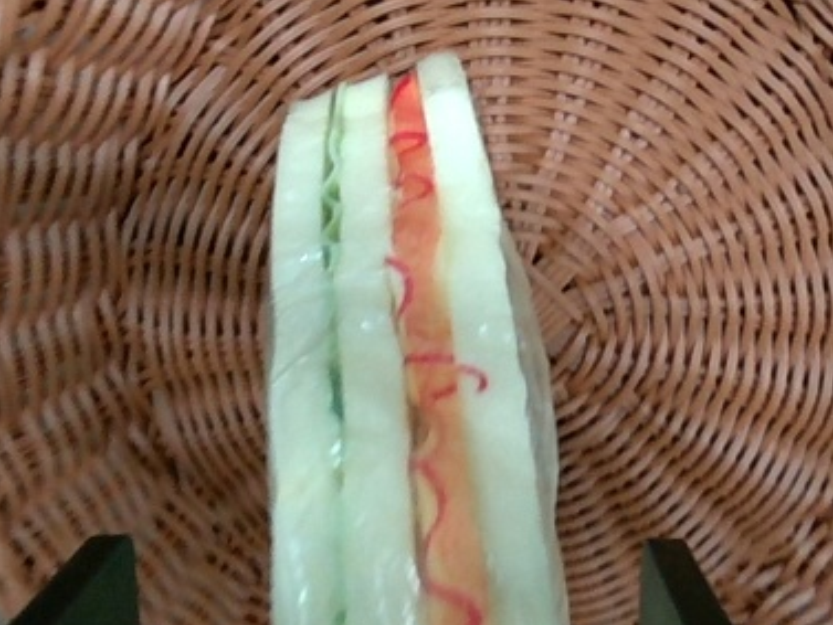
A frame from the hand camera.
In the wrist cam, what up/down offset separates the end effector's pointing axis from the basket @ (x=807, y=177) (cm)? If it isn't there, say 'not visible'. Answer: 6.7 up
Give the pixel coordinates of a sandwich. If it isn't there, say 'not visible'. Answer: (x=409, y=442)
